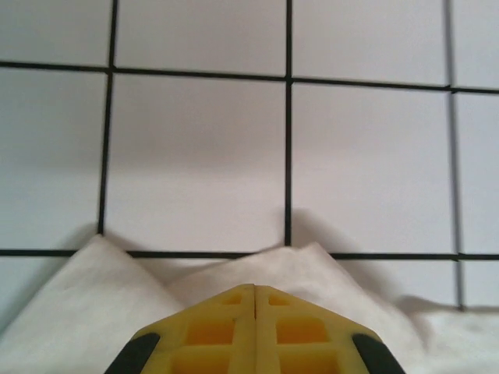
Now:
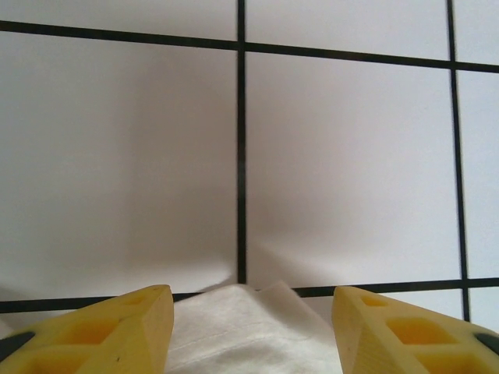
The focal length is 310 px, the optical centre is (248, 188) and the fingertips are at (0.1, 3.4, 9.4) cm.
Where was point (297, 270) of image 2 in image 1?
[327, 236]
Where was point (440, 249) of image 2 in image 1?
[438, 230]
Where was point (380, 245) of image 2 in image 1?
[388, 225]
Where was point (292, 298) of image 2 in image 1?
[324, 256]
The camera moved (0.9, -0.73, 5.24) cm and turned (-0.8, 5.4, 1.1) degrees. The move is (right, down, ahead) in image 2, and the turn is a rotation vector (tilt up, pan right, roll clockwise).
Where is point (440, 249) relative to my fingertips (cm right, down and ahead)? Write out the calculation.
Match in image 1: (438, 230)
Lens distortion: small
With the camera's turn undone = (438, 230) rotated by (0.8, -5.4, -1.1) degrees = (400, 220)
Disparity in x = 400 - 440 = -40 px
Pixels from centre = 400 - 248 = 152 px
Depth = (focal length · move right - pixels from centre · move ahead) / disparity = (310 · 0.9 - 152 · 5.24) / (-40) = (279 - 796.48) / (-40) = -517.48 / (-40) = 12.9 cm
Right of the camera = (x - centre x) · depth / focal length = (440 - 248) · 12.9 / 310 = 8.0 cm
Down from the camera = (y - centre y) · depth / focal length = (249 - 188) · 12.9 / 310 = 2.5 cm
From the fingertips = (right, down, depth) - fingertips = (8.0, 2.5, 12.9) - (0.1, 3.4, 9.4) = (7.9, -0.9, 3.5) cm
Is that point where the fingertips would close? no
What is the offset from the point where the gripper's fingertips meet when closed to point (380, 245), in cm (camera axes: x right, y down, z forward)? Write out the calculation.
Match in image 1: (388, 225)
Lens distortion: small
With the camera's turn undone = (388, 225) rotated by (0.8, -5.4, -1.1) degrees = (355, 217)
Disparity in y = 217 - 245 = -28 px
Pixels from centre = 217 - 188 = 29 px
Depth = (focal length · move down - pixels from centre · move ahead) / disparity = (310 · (-0.73) - 29 · 5.24) / (-28) = (-226.3 - 151.96) / (-28) = -378.26 / (-28) = 13.5 cm
Right of the camera = (x - centre x) · depth / focal length = (380 - 248) · 13.5 / 310 = 5.7 cm
Down from the camera = (y - centre y) · depth / focal length = (245 - 188) · 13.5 / 310 = 2.5 cm
From the fingertips = (right, down, depth) - fingertips = (5.7, 2.5, 13.5) - (0.1, 3.4, 9.4) = (5.6, -0.9, 4.1) cm
Is that point where the fingertips would close? no
